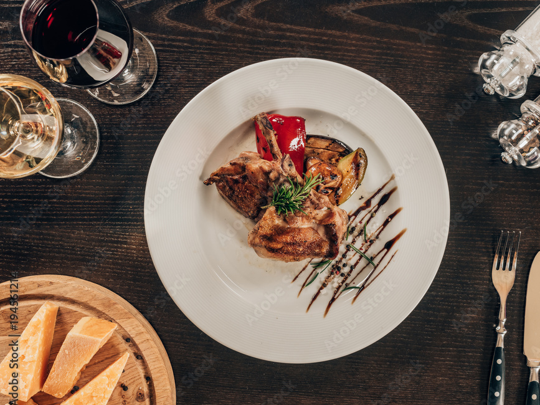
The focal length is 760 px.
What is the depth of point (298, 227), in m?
0.674
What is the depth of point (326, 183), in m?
0.699
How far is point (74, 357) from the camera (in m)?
0.685
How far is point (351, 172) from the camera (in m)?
0.706
